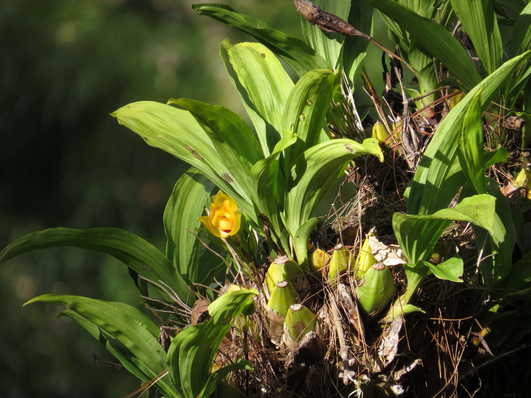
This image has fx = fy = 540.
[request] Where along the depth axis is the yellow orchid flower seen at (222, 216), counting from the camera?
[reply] Maybe 61.7 centimetres.
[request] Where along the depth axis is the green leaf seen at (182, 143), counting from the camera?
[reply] Maybe 65.4 centimetres.
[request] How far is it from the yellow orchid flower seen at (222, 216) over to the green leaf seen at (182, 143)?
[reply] About 10.8 centimetres, straight-line.
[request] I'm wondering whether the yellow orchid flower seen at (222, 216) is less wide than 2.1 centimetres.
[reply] no
